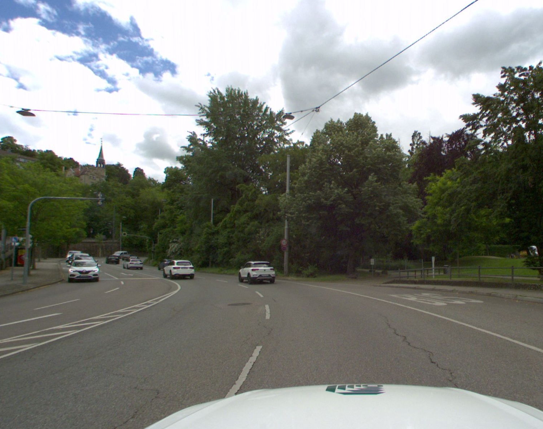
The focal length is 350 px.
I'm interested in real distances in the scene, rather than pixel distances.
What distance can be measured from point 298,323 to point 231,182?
5040 cm

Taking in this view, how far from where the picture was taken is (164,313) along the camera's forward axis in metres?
11.9

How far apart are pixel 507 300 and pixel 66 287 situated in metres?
25.5

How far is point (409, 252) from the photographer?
55.5 m

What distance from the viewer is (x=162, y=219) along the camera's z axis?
72.9 m

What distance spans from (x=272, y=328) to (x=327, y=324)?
1.27 metres

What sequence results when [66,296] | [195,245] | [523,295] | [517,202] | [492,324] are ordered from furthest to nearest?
[195,245], [66,296], [517,202], [523,295], [492,324]

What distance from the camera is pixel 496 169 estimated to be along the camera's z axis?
14623mm

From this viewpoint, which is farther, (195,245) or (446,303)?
(195,245)

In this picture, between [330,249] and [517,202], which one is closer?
[517,202]

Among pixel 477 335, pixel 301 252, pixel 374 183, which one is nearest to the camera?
pixel 477 335

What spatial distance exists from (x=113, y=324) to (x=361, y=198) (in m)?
20.7

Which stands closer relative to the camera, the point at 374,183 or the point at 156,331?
the point at 156,331

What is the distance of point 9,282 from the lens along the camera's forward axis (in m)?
26.6

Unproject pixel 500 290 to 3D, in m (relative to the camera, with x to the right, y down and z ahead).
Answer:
(8.91, 2.87, 11.90)

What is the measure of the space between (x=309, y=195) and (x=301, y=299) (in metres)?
14.5

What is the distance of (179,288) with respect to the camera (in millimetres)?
22345

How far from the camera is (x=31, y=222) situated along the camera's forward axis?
108 ft

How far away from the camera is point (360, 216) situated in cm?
2974

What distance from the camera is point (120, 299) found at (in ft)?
56.4

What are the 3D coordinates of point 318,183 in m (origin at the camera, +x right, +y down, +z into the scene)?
(4.01, -2.50, 28.66)

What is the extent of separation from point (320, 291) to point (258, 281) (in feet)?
25.2

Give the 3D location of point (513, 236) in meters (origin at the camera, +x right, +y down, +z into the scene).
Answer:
(11.17, 0.91, 14.18)
